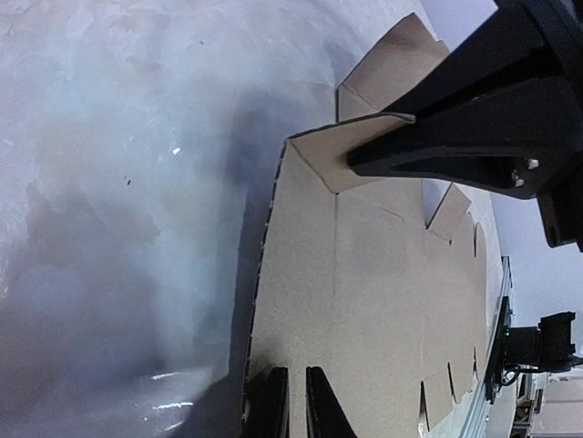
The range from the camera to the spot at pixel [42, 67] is 6.5 centimeters.
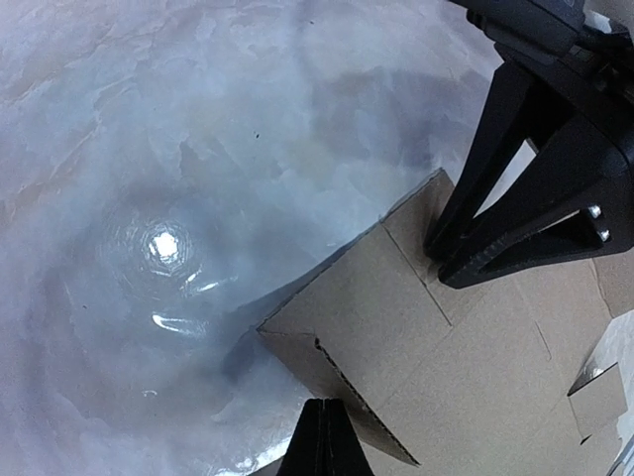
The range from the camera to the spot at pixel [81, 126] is 11.1 centimeters.
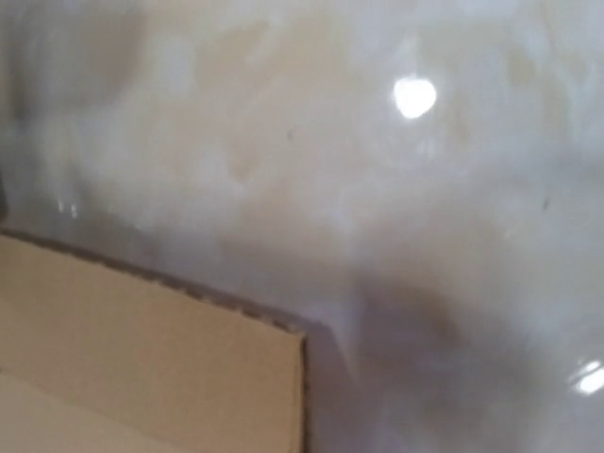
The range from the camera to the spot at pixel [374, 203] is 11.1 centimeters.
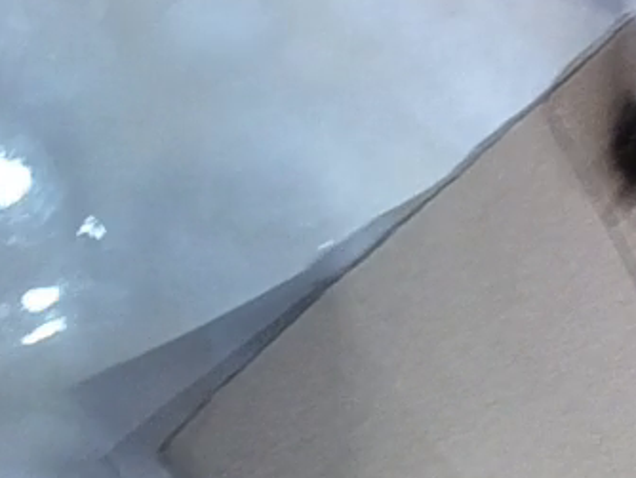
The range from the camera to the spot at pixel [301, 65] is 12.3 centimeters.
